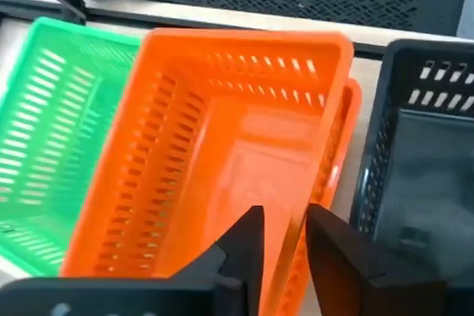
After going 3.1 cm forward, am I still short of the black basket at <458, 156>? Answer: yep
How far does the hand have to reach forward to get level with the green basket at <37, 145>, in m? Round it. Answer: It's 0.13 m.
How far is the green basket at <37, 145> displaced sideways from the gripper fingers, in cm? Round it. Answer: Around 18 cm left.
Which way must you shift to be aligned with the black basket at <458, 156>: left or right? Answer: Hmm, right.
